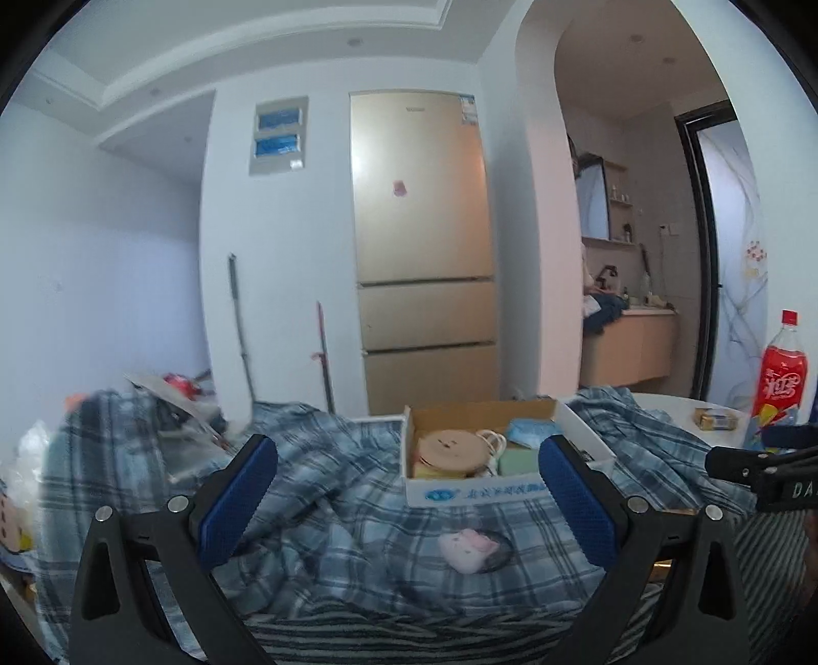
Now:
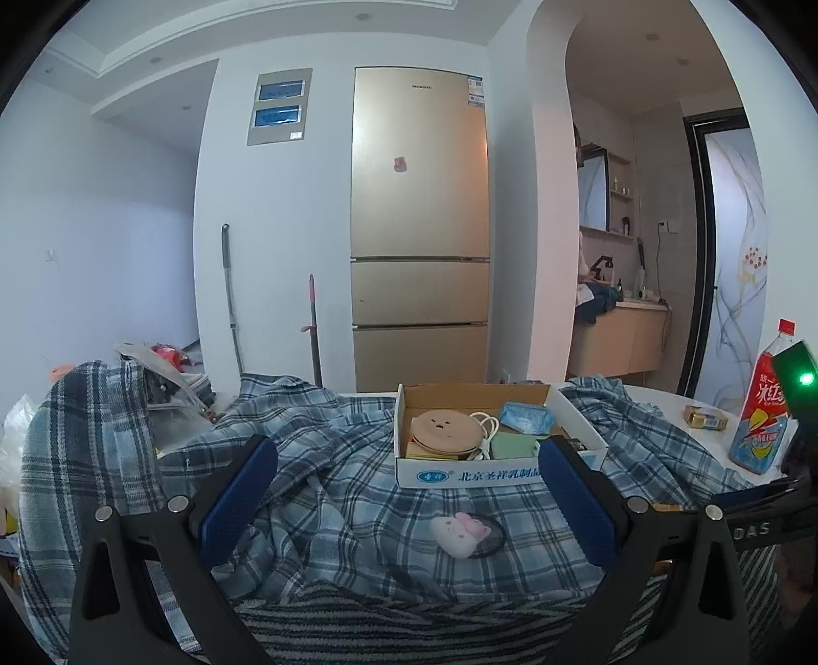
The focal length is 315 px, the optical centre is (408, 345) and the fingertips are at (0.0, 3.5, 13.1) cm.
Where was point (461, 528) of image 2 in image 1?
[467, 544]
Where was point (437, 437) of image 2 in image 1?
[444, 457]
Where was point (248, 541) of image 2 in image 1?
[258, 559]
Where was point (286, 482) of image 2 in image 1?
[296, 504]
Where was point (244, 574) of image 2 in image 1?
[255, 592]
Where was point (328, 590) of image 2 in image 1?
[336, 605]
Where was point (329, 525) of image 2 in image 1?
[339, 544]
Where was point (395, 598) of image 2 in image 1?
[403, 613]
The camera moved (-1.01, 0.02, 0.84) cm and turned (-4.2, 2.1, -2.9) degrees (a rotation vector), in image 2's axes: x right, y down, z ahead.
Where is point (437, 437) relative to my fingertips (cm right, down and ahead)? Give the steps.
Match in image 1: (444, 457)
Lens distortion: too large to triangulate
Estimated depth ≈ 33.0 cm
Right of the camera ≈ 3.1 cm
Down from the camera ≈ 10.0 cm
From the fingertips = (right, down, depth) - fingertips = (3.1, 10.0, 33.0) - (0.0, 3.5, 13.1) = (3.1, 6.5, 19.9) cm
Between the fingers? no
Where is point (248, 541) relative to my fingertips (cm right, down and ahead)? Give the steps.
Match in image 1: (258, 559)
Lens distortion: too large to triangulate
Estimated depth ≈ 18.6 cm
Right of the camera ≈ -12.5 cm
Down from the camera ≈ 15.3 cm
From the fingertips = (right, down, depth) - fingertips = (-12.5, 15.3, 18.6) - (0.0, 3.5, 13.1) = (-12.5, 11.8, 5.5) cm
Between the fingers? no
